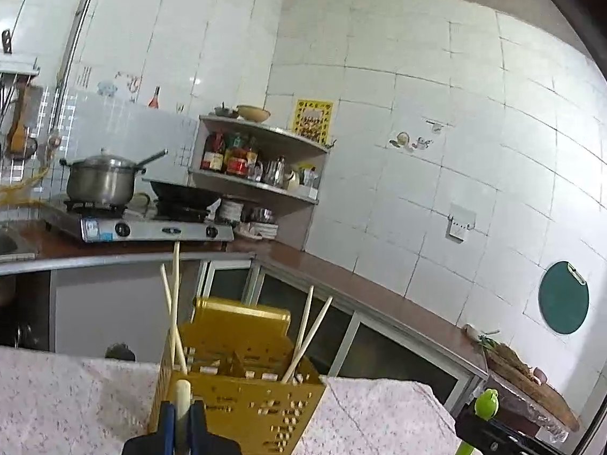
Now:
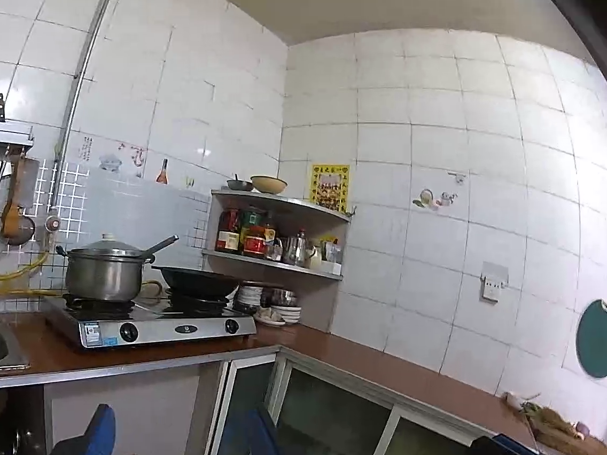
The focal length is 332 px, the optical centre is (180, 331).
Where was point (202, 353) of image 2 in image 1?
[185, 251]
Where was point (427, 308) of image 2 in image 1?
[396, 237]
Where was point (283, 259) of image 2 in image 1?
[263, 180]
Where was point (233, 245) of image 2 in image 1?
[217, 165]
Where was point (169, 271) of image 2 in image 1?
[157, 184]
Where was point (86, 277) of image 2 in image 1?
[86, 184]
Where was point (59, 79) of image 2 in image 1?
[62, 15]
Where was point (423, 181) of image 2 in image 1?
[401, 125]
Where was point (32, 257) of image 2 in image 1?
[33, 171]
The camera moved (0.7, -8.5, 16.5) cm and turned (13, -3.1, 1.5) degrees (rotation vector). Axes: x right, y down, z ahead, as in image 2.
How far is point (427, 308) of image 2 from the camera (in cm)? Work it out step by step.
Same point in image 1: (396, 237)
Lens distortion: too large to triangulate
Estimated depth ≈ 126.1 cm
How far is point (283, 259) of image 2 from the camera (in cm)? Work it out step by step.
Same point in image 1: (263, 180)
Lens distortion: too large to triangulate
Estimated depth ≈ 158.6 cm
